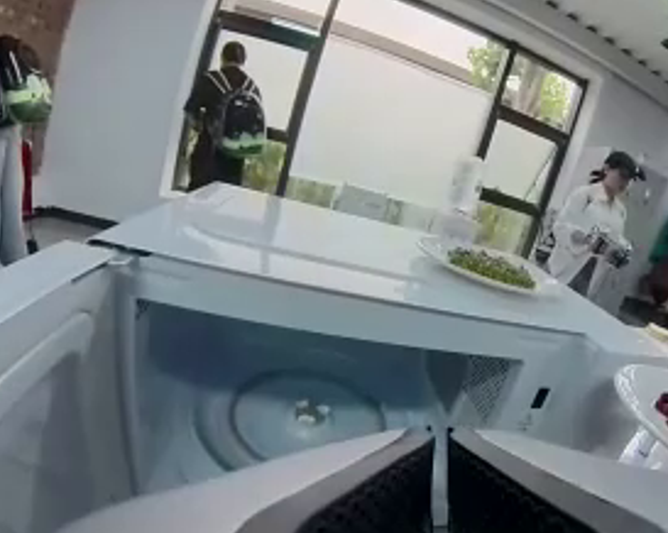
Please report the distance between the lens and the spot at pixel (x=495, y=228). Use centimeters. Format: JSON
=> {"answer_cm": 360.4}
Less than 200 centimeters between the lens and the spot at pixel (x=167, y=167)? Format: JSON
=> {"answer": false}
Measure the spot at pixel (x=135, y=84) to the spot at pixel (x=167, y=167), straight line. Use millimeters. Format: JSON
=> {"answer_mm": 731}
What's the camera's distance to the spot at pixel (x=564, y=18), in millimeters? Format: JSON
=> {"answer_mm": 2514}
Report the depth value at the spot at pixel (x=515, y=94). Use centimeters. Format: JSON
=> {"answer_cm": 313.7}
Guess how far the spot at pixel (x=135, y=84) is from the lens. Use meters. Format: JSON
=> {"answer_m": 2.857}
